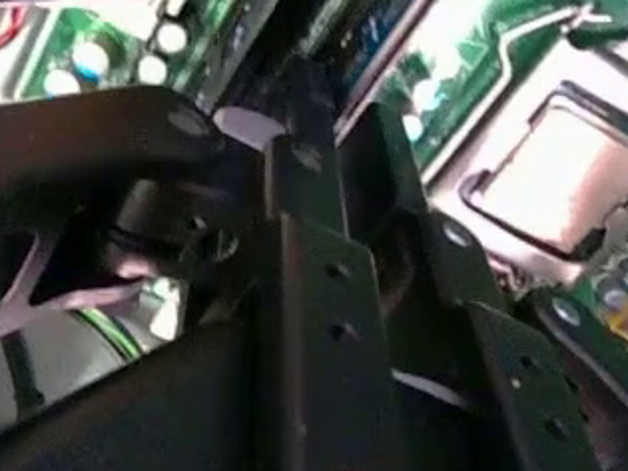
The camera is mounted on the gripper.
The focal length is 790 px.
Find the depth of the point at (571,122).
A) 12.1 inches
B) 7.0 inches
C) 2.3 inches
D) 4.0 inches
B) 7.0 inches
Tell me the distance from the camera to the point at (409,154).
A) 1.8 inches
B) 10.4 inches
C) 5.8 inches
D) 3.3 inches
C) 5.8 inches
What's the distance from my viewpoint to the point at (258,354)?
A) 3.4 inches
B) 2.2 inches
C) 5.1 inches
A) 3.4 inches
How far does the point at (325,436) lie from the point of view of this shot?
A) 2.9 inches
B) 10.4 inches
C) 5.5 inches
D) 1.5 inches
A) 2.9 inches
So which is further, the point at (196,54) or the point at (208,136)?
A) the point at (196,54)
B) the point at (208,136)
A) the point at (196,54)
